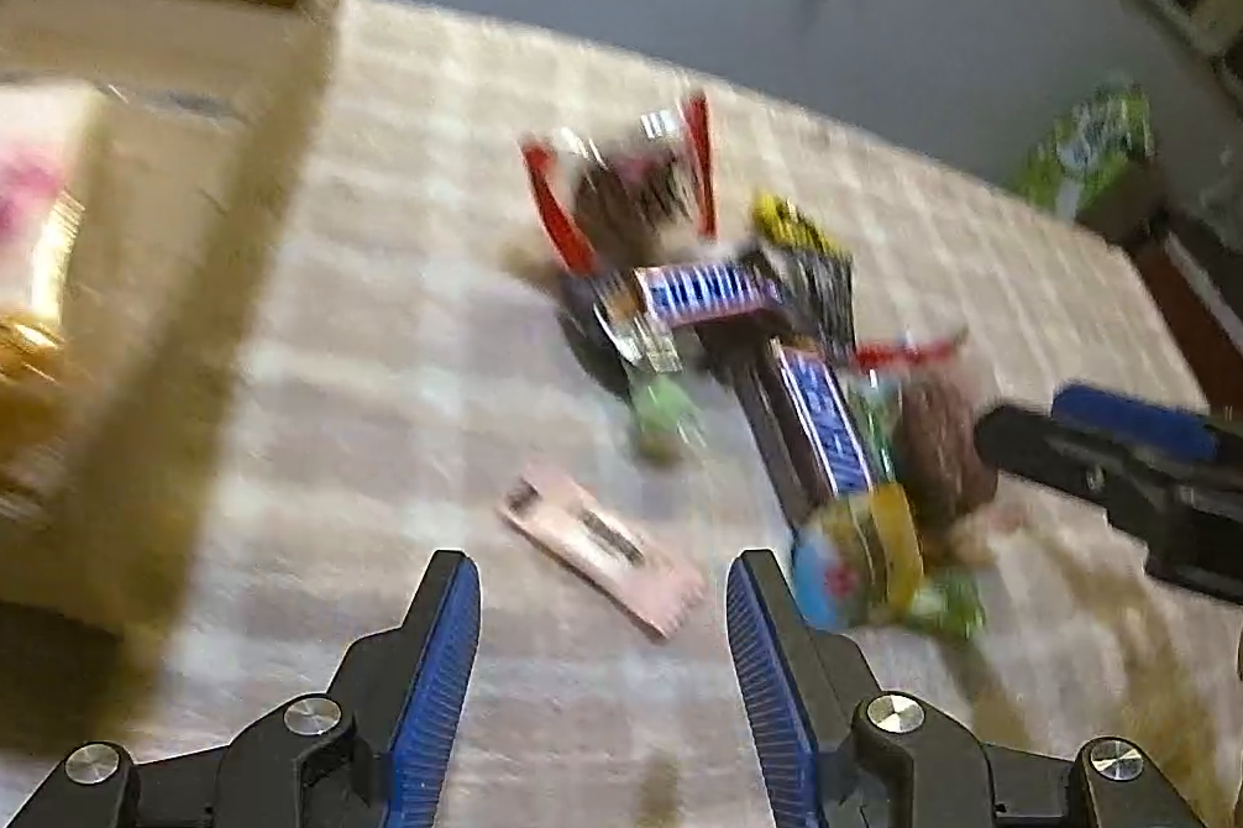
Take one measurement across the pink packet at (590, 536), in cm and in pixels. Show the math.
Actual span ≈ 5.3 cm
Edge pixels: (518, 480), (688, 614)
Span in the image = sqrt((688 - 518)^2 + (614 - 480)^2) = 216 px
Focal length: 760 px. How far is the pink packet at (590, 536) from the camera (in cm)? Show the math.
Distance = focal length * actual span / span in the image = 760 * 5.3 / 216 = 18.6 cm
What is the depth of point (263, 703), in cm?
13.0
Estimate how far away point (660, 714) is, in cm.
16.1
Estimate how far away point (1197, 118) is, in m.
0.858
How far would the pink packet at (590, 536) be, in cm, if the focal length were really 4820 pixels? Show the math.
Distance = focal length * actual span / span in the image = 4820 * 5.3 / 216 = 118.3 cm
